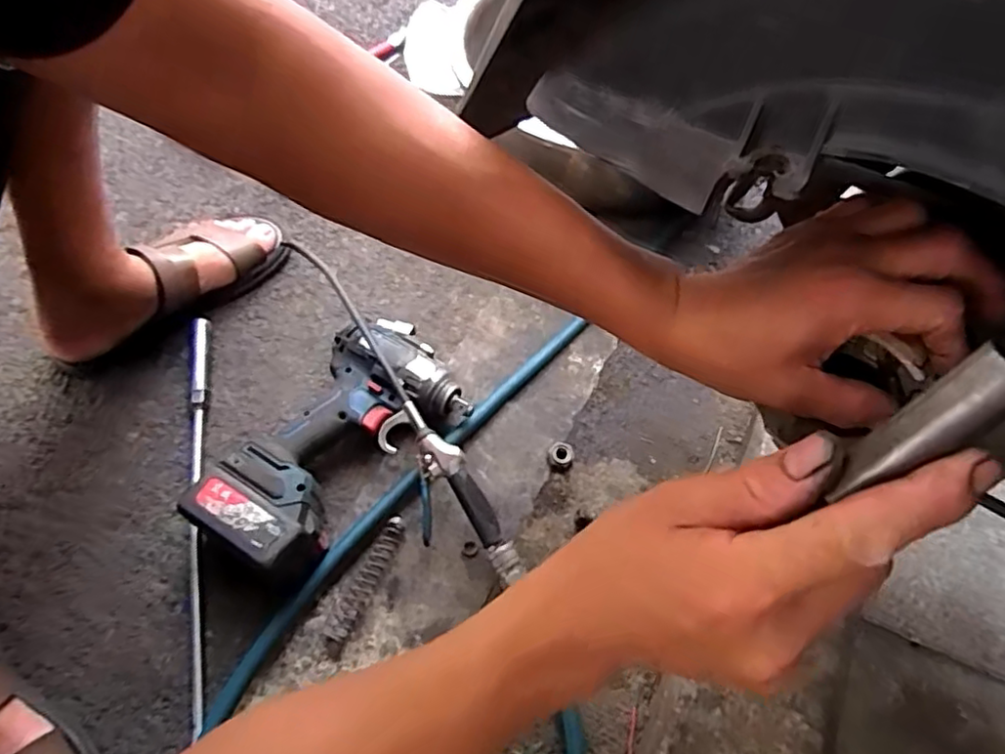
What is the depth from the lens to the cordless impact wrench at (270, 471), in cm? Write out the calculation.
Edges: (225, 546), (430, 346)
True span across the line of sight ~ 27.1 cm
Apparent span = sqrt((430 - 225)**2 + (546 - 346)**2) = 286 px
Focal length ~ 640 px
Depth = focal length * true span / apparent span = 640 * 27.1 / 286 = 60.6 cm
